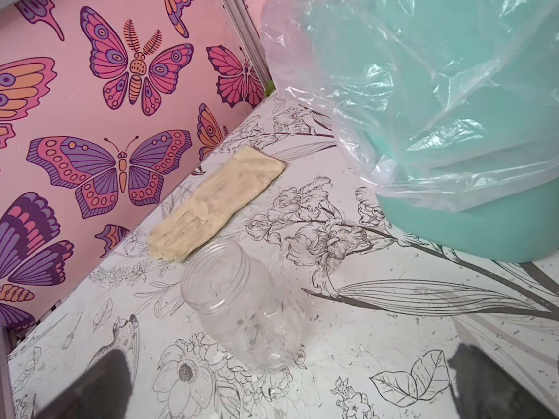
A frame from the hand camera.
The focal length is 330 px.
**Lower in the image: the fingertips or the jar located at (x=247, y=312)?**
the fingertips

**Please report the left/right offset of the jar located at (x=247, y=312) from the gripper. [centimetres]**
3.8 cm left

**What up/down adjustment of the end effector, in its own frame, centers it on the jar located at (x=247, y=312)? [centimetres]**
13.2 cm down

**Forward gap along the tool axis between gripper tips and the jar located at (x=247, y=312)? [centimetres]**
14.1 cm

